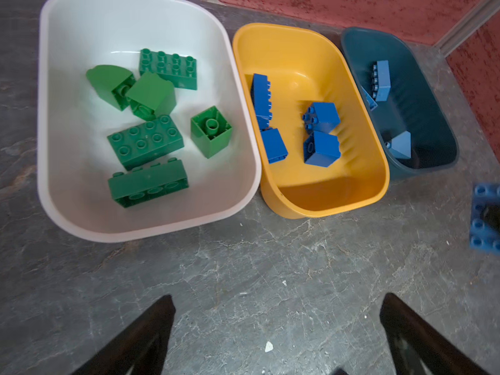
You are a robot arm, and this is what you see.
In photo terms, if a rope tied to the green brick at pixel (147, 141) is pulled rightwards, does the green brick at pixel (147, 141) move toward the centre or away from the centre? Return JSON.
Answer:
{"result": "toward the centre"}
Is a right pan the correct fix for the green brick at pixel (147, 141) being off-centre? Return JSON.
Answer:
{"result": "no"}
